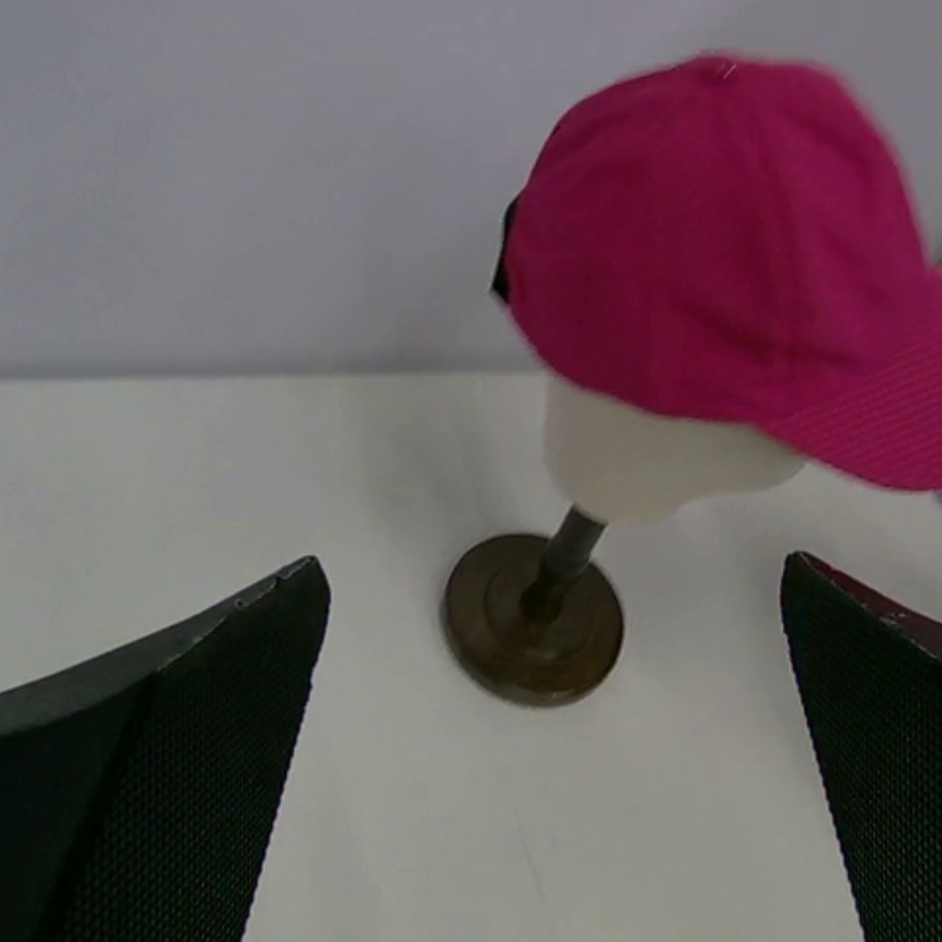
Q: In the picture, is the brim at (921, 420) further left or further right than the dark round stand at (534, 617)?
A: Right
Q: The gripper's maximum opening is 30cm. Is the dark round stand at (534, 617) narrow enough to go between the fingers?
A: Yes
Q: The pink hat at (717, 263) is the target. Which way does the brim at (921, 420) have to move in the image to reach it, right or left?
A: Left
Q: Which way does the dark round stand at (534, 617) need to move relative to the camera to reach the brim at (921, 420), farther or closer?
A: Closer
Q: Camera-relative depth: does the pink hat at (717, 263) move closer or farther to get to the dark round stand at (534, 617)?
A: Farther
